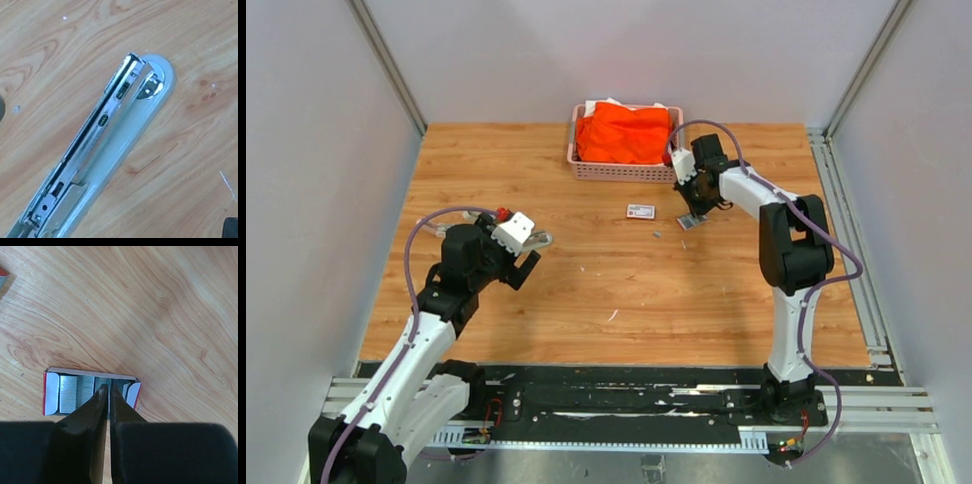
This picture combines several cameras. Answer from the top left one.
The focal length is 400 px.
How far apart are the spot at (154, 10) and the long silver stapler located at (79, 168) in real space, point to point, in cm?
13.2 centimeters

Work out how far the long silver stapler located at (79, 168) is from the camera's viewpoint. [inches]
10.7 inches

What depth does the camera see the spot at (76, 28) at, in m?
0.331 meters

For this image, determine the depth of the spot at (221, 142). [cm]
27.0 centimeters

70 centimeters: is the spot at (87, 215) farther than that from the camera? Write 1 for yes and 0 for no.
0

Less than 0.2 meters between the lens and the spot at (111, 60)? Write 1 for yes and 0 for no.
0

